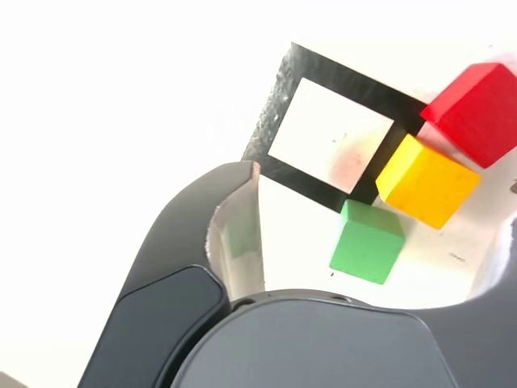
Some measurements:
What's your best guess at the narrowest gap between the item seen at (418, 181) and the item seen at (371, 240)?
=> 1.4cm
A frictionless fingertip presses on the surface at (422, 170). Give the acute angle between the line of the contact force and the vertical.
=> 2°
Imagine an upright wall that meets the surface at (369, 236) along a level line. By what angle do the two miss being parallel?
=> 83°
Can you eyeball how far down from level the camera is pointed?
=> 65°
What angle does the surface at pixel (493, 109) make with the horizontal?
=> 0°
